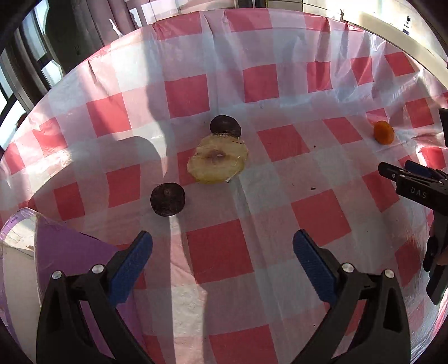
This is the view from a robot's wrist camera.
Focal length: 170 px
Who is nearer to the camera, the spot at pixel [209, 163] or the spot at pixel [318, 101]?
The spot at pixel [209, 163] and the spot at pixel [318, 101] differ in depth, and the closer of them is the spot at pixel [209, 163].
Distance, the yellow-green fruit @ [217, 161] to the checked tablecloth @ [218, 252]? Answer in mm.
In the real scene, the yellow-green fruit @ [217, 161] and the checked tablecloth @ [218, 252] are separated by 90 mm, point to point.
The yellow-green fruit @ [217, 161] or the spot at pixel [176, 161]: which one is nearer the camera?
Checking the yellow-green fruit @ [217, 161] against the spot at pixel [176, 161], the one with less depth is the yellow-green fruit @ [217, 161].
Give the depth of the checked tablecloth @ [218, 252] relative to the camera. Answer in mm.
The scene depth at the checked tablecloth @ [218, 252] is 157 mm.
What's the depth of the spot at pixel [273, 146] in this frame? Answer in mm.
The distance from the camera to the spot at pixel [273, 146] is 211 mm.
From this vantage point, how far off is the spot at pixel [278, 106]? Answer in mm.
From the viewpoint of this photo, the spot at pixel [278, 106] is 240 mm away.
Kindly provide the distance between the spot at pixel [209, 163] and the spot at pixel [318, 101]. Answer in mm.
distance from the spot at pixel [209, 163] to the spot at pixel [318, 101] is roughly 217 mm
